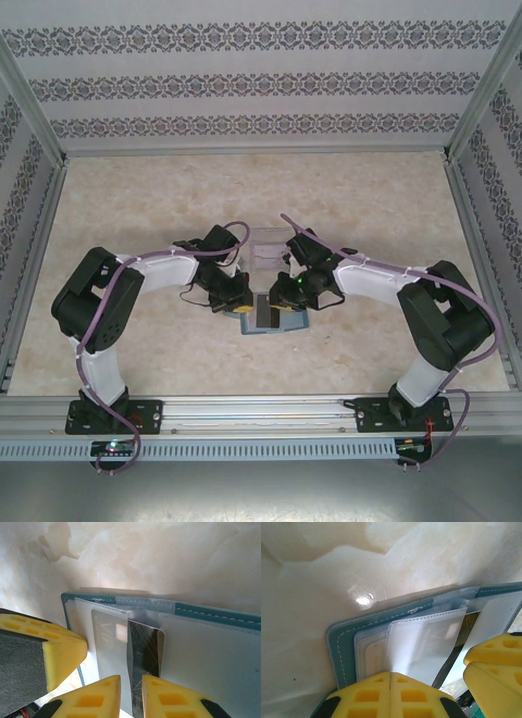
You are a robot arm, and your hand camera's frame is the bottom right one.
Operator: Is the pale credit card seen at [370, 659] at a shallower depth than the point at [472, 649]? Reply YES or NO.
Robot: YES
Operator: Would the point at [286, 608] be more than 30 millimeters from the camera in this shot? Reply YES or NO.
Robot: YES
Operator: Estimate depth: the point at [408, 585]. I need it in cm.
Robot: 7.6 centimeters
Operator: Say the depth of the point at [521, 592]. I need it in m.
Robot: 0.126 meters
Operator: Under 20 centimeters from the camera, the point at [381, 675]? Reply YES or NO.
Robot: YES
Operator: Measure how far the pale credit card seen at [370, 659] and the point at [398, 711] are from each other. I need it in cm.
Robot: 2.8 centimeters
